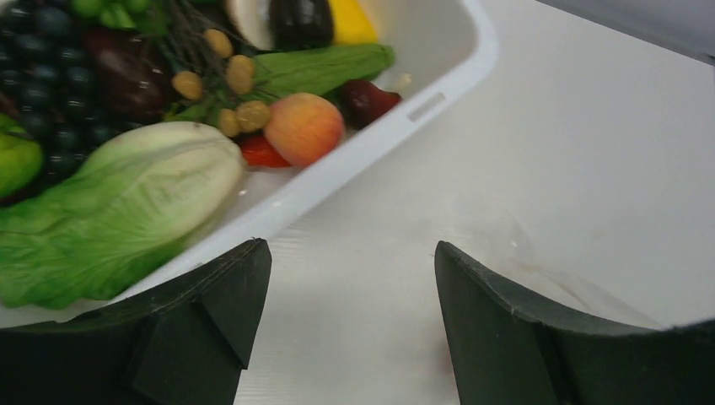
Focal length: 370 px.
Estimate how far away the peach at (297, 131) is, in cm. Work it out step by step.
True size ~ 5.9 cm
Edge pixels: (276, 149), (331, 103)
Size in the image = sqrt((331 - 276)**2 + (149 - 103)**2) = 72 px
Distance from the camera = focal length * true size / size in the image = 370 * 5.9 / 72 = 30.3 cm
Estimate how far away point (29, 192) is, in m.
0.251
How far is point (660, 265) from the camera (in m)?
0.544
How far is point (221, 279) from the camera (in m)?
0.100
